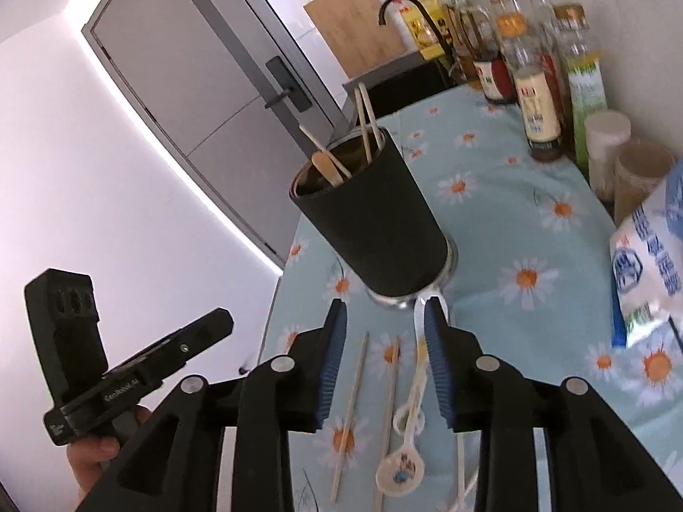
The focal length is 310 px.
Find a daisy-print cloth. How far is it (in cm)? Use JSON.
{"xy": [530, 231], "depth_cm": 30.9}
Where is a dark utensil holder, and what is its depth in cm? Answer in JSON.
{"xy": [376, 220], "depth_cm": 26.9}
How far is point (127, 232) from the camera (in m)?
1.045
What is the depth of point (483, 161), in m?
0.431
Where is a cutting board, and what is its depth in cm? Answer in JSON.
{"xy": [343, 15], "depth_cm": 90.3}
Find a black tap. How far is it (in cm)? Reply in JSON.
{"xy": [382, 12], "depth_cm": 76.0}
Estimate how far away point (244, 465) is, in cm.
4.2
